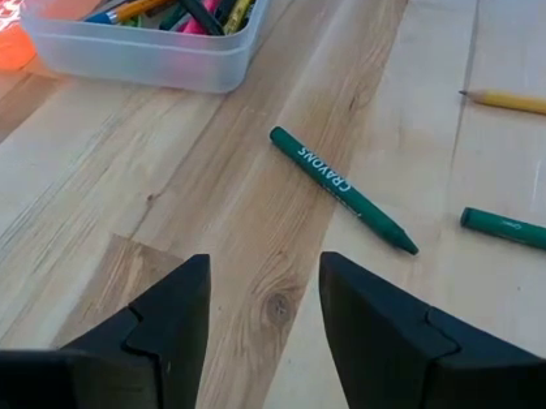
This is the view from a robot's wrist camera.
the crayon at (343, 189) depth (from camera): 0.19m
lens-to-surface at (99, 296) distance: 0.16m
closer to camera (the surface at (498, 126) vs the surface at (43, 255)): the surface at (43, 255)
